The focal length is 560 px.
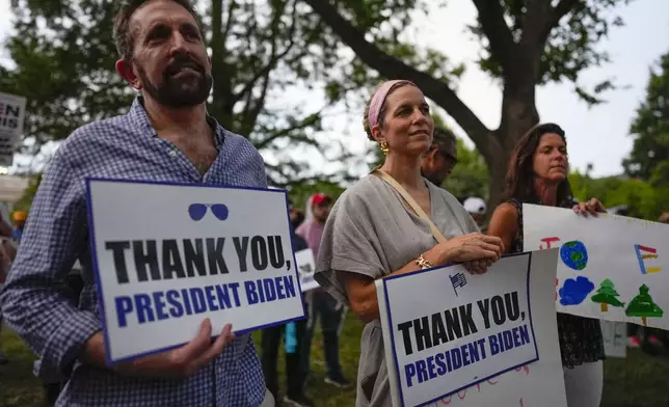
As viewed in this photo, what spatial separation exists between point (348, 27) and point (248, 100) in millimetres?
3830

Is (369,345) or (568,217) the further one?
(568,217)

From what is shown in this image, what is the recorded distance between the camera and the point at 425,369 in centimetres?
168

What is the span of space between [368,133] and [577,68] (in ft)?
22.6

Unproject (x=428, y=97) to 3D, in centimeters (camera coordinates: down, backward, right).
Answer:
(-135, -705, 119)

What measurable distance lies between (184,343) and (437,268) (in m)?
0.85

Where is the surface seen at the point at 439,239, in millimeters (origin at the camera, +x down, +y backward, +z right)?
(125, -1941, 367)

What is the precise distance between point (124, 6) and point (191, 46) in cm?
26

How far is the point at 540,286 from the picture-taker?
2131 mm

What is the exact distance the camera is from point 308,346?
19.0 ft

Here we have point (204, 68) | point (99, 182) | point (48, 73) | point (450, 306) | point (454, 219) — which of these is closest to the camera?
point (99, 182)

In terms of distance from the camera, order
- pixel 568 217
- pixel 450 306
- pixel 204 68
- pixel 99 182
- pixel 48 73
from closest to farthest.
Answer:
pixel 99 182
pixel 204 68
pixel 450 306
pixel 568 217
pixel 48 73

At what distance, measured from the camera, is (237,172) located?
1.57 m

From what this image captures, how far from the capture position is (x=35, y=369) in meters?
1.27

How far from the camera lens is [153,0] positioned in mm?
1515

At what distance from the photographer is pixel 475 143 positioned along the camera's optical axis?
6.88 meters

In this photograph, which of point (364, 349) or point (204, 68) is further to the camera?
point (364, 349)

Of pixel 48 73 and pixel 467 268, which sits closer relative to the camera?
pixel 467 268

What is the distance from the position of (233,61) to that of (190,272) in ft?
31.1

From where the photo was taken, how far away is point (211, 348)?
124 cm

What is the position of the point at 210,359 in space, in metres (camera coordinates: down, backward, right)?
(0.34, -1.23, -0.27)

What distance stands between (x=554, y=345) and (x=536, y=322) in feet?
0.48

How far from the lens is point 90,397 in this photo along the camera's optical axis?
1.26 meters
